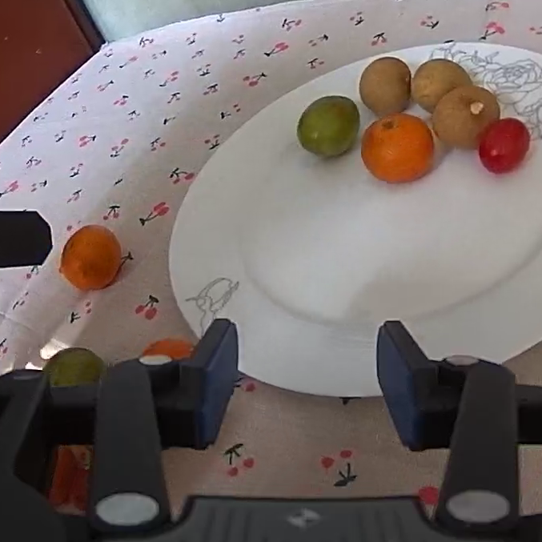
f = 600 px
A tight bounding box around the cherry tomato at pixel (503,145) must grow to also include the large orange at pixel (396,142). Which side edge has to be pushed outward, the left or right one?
left
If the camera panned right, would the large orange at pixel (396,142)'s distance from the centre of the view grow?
no
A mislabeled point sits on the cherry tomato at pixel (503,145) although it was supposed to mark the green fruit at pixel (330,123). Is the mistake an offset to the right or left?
right
